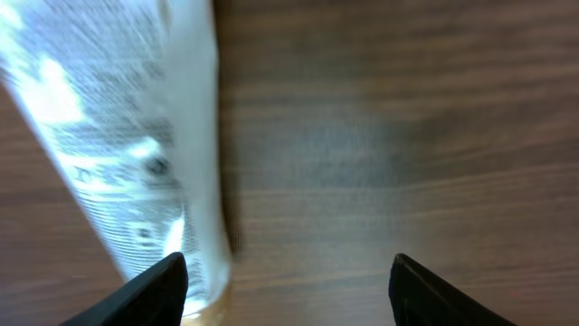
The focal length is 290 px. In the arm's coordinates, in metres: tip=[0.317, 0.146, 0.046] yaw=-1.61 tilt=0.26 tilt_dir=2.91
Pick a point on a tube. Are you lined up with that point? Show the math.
Tube: at (109, 62)
Going straight down, the gripper lands at: (293, 168)
Offset right in the picture ≈ -0.053 m
Offset up in the picture ≈ 0.056 m
Picture right, in the arm's axes = (cos(yaw), sin(yaw)) = (cos(-1.61), sin(-1.61)) = (-0.039, -0.999)
Picture up, in the arm's axes = (-sin(yaw), cos(yaw)) = (0.999, -0.039)
Move = offset right * picture right + offset up * picture up = -0.053 * (-0.039, -0.999) + 0.056 * (0.999, -0.039) = (0.058, 0.051) m
New position = tip + move = (0.317, 0.146) + (0.058, 0.051) = (0.375, 0.197) m
Distance to move = sqrt(0.058^2 + 0.051^2) = 0.077 m
Lined up (within 0.02 m)? 0.077 >= 0.02, so no
